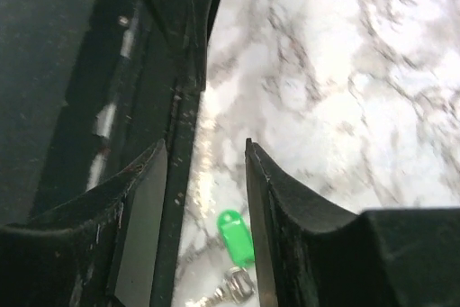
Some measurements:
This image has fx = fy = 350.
how far do I still have to push forward to be even with the green tag

3.2cm

The gripper tips — how far from the key at (237, 289)?

18.5cm

I need to line up with the green tag. How far sideways?

right by 1.7cm

